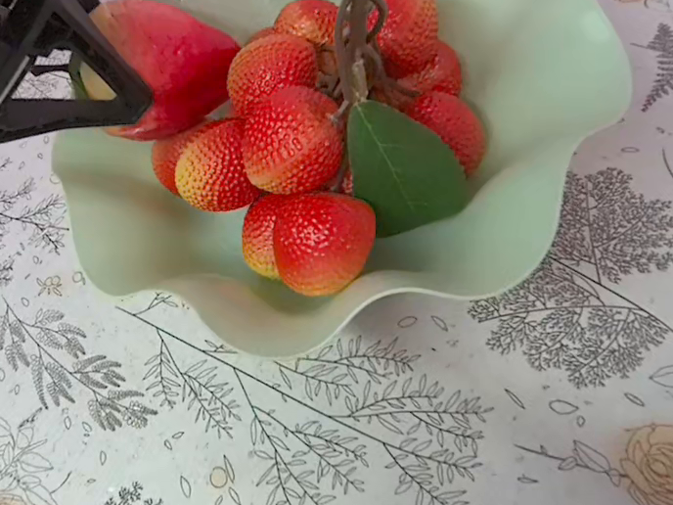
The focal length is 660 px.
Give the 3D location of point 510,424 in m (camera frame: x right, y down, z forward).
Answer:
(0.058, 0.057, 0.262)

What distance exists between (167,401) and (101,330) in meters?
0.05

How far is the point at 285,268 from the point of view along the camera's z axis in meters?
0.24

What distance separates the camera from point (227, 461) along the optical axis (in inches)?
10.44

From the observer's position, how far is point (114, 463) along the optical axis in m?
0.27

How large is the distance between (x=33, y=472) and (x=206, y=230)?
126 mm

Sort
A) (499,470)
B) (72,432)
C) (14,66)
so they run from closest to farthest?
(14,66)
(499,470)
(72,432)

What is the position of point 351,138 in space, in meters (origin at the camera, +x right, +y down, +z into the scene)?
(0.003, -0.038, 0.237)

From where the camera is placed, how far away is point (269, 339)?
22.3 cm

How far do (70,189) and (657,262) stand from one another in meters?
0.23

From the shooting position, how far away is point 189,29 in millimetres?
257

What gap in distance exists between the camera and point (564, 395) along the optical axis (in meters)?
0.27

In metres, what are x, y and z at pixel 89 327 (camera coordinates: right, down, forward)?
(-0.120, 0.034, 0.303)

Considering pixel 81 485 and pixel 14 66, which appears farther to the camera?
pixel 81 485

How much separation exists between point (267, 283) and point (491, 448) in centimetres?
9.6

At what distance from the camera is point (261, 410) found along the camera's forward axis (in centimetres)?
27.4

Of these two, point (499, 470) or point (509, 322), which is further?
point (509, 322)

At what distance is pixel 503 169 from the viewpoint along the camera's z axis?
0.27 meters

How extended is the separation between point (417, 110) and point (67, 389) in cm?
19.1

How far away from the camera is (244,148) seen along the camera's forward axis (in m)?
0.25

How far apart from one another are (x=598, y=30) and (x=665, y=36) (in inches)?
3.59

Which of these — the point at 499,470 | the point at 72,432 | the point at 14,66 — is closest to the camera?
the point at 14,66

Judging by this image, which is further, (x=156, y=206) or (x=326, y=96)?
(x=156, y=206)
